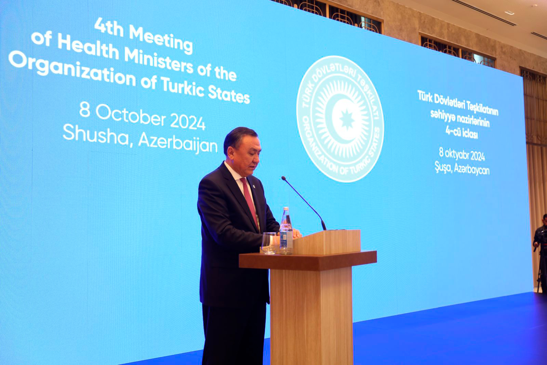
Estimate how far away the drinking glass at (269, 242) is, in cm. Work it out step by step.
Edges: (269, 232), (269, 254)
Actual span ~ 10.0 cm
Span in pixels = 254 - 232 = 22 px
Focal length ~ 510 px
Distance from the camera = focal length * actual span / span in pixels = 510 * 10.0 / 22 = 231.8 cm
